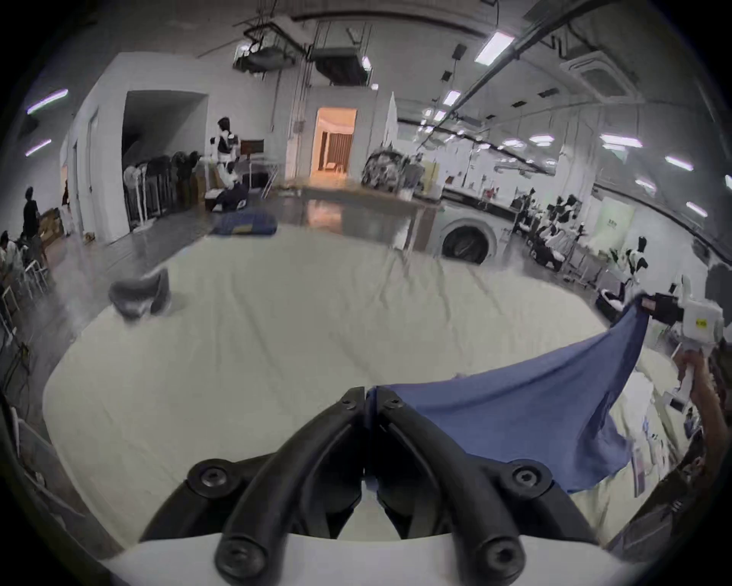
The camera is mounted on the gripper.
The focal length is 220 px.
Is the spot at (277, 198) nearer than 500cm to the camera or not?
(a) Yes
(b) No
a
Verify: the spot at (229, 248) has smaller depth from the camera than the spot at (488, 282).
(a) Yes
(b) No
a
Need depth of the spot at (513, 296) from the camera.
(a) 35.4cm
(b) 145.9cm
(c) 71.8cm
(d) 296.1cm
c
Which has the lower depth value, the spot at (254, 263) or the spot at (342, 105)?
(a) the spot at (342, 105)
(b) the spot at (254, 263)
b
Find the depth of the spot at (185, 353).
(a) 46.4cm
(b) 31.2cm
b
